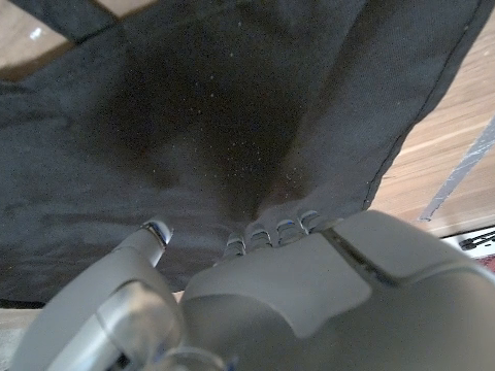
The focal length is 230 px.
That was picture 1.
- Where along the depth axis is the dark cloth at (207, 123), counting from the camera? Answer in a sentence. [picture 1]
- The dark cloth at (207, 123) lies at roughly 13.2 cm from the camera.
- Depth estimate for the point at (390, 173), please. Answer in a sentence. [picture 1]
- The camera is separated from the point at (390, 173) by 23.5 cm.
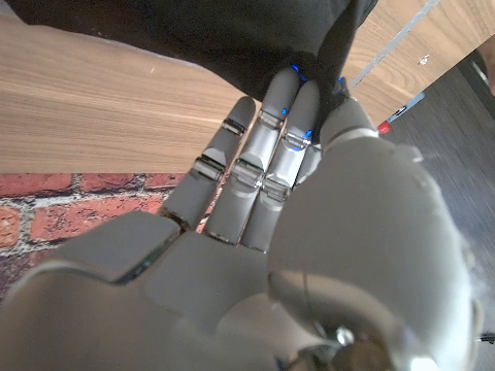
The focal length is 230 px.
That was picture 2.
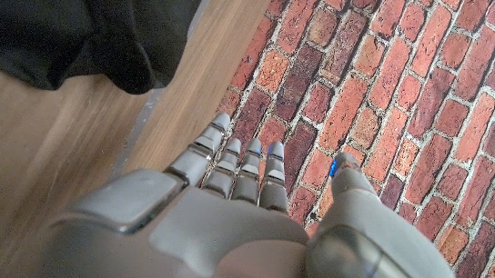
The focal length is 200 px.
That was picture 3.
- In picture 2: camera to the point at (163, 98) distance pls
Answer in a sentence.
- The distance between the lens and the point at (163, 98) is 34.3 cm.
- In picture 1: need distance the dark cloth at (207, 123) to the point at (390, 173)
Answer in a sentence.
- The Euclidean distance from the dark cloth at (207, 123) to the point at (390, 173) measures 18.9 cm.
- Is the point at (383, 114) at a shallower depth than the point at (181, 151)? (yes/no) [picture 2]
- no
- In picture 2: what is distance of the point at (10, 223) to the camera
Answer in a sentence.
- Along the camera's viewing axis, the point at (10, 223) is 37.5 cm out.
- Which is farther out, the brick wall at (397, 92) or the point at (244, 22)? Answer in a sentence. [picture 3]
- Of the brick wall at (397, 92) and the point at (244, 22), the more distant from the viewpoint is the brick wall at (397, 92).
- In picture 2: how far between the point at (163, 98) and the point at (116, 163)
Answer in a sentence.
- The distance of the point at (163, 98) from the point at (116, 163) is about 16.9 cm.
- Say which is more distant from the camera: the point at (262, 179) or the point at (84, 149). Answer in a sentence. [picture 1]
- From the camera's viewpoint, the farther of the point at (262, 179) and the point at (84, 149) is the point at (262, 179).
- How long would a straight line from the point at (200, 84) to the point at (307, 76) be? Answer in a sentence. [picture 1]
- Going straight from the point at (200, 84) to the point at (307, 76) covers 5.5 cm.
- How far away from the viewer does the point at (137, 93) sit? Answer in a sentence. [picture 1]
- Relative to the camera, the point at (137, 93) sits at a depth of 10.8 cm.
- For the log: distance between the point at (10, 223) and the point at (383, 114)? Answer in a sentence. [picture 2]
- Taking depth into account, the point at (10, 223) and the point at (383, 114) are 72.9 cm apart.
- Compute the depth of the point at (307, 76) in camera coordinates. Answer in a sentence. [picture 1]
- The z-distance from the camera to the point at (307, 76) is 12.2 cm.
